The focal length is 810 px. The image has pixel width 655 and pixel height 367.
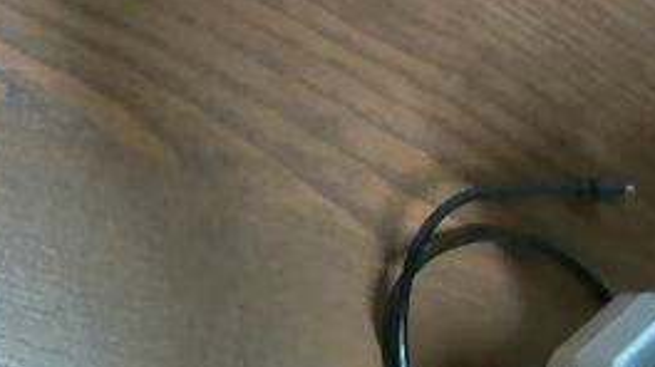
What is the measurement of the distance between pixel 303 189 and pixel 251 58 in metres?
0.050

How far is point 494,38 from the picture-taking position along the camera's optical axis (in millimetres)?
324

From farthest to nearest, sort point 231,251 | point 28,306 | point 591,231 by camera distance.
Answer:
point 591,231, point 231,251, point 28,306

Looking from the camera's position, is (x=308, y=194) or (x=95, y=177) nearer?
(x=95, y=177)

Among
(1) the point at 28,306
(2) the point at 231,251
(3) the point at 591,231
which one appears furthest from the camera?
(3) the point at 591,231

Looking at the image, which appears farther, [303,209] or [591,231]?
[591,231]

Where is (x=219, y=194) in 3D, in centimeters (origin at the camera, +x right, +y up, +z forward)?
(-3.8, -0.5, 28.6)

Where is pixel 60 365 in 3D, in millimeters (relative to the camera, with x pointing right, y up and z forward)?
(-90, -62, 267)

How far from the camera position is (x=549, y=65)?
332 mm

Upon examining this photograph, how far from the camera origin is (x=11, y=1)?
26.6cm

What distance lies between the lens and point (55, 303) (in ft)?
0.876

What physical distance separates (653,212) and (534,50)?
0.293 feet

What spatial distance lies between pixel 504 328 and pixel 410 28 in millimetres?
124

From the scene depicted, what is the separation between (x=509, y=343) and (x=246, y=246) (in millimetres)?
117

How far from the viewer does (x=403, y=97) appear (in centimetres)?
31.0

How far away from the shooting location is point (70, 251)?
0.883ft

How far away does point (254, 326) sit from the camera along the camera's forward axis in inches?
11.39

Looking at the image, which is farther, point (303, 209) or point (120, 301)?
point (303, 209)

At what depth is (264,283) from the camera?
291 mm

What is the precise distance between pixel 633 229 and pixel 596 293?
0.107 feet

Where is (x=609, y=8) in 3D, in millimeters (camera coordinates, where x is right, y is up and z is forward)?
(116, 71, 342)

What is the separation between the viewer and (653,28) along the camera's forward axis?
0.349 meters

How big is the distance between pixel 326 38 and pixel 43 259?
0.126 meters
